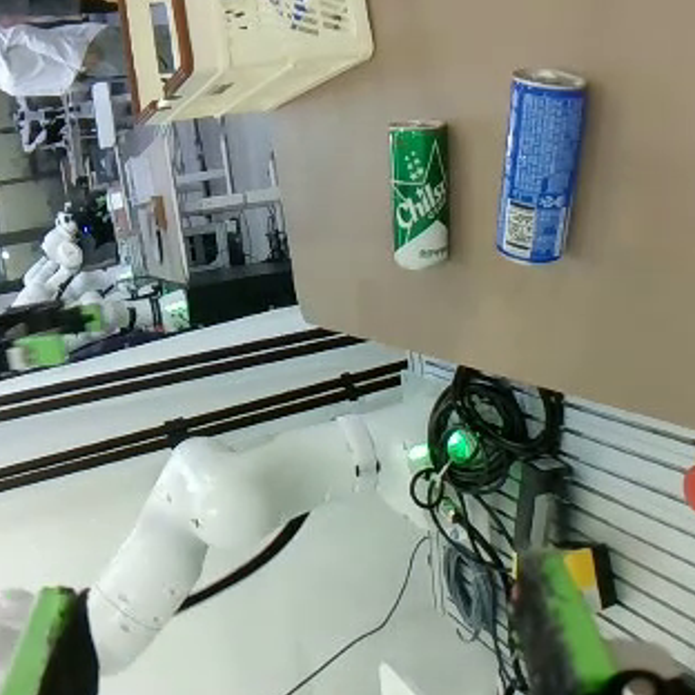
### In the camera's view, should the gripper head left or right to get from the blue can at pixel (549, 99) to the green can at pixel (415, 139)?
left

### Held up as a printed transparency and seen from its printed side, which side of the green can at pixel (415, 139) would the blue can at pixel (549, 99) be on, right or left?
right

